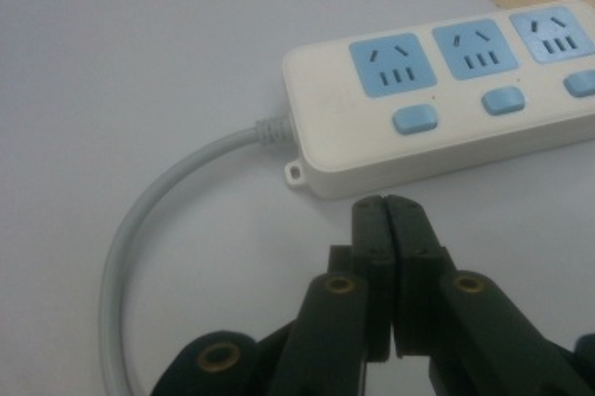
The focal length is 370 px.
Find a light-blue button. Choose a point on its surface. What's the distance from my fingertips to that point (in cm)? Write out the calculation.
Where the fingertips would meet: pixel (380, 222), depth ~ 11.2 cm
Light-blue button: pixel (413, 119), depth ~ 15.6 cm
Forward = object depth - fingertip depth = 15.6 - 11.2 = 4.4 cm
Right of the fingertips ~ 1.8 cm
Down from the fingertips ~ -4.1 cm
Total distance = sqrt(forward**2 + right**2 + down**2) = sqrt(4.4**2 + 1.8**2 + (-4.1)**2) = 6.3 cm
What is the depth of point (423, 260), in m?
0.077
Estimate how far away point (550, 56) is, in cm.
17.5
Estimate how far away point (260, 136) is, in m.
0.166
